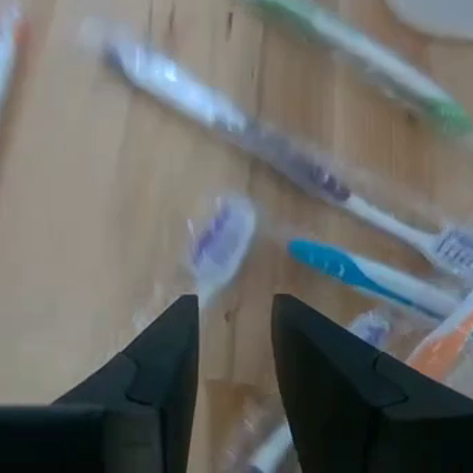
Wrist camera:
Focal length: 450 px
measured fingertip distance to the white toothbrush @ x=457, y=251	4.3 in.
